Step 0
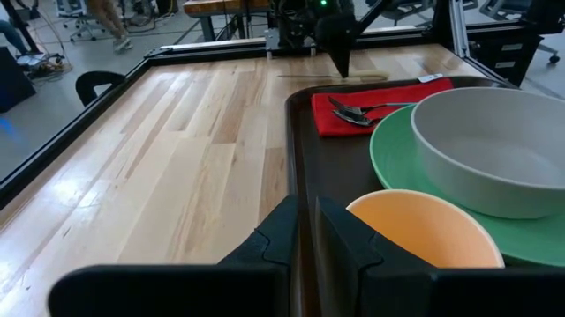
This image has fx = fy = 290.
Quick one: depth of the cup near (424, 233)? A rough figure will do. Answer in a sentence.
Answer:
The cup near (424, 233) sits 19 centimetres from the camera.
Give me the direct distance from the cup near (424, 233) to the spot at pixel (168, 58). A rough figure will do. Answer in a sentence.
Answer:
The estimated distance from the spot at pixel (168, 58) to the cup near (424, 233) is 75 centimetres.
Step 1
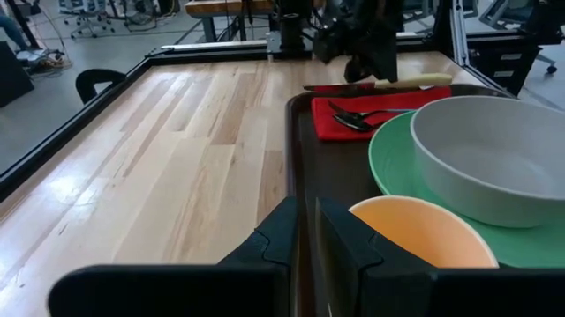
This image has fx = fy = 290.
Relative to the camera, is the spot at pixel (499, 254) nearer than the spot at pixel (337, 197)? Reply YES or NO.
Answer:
YES
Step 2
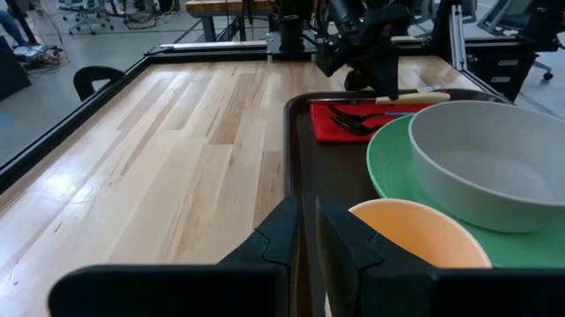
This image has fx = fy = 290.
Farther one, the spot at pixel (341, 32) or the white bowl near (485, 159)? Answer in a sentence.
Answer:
Comparing how far the spot at pixel (341, 32) and the white bowl near (485, 159) are from the camera, the farther is the spot at pixel (341, 32).
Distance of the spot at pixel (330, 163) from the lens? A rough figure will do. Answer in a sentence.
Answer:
Relative to the camera, the spot at pixel (330, 163) sits at a depth of 38 centimetres.
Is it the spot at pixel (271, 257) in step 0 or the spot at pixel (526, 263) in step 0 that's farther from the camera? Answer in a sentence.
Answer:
Of the spot at pixel (271, 257) in step 0 and the spot at pixel (526, 263) in step 0, the camera is farther from the spot at pixel (526, 263) in step 0.
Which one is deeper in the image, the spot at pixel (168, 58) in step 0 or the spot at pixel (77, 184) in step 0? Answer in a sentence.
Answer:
Of the pair the spot at pixel (77, 184) in step 0 and the spot at pixel (168, 58) in step 0, the one farther out is the spot at pixel (168, 58) in step 0.
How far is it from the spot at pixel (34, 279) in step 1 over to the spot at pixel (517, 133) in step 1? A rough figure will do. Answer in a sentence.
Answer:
The actual distance between the spot at pixel (34, 279) in step 1 and the spot at pixel (517, 133) in step 1 is close to 52 centimetres.
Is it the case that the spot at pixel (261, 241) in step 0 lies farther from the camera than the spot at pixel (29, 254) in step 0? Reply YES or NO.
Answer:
NO
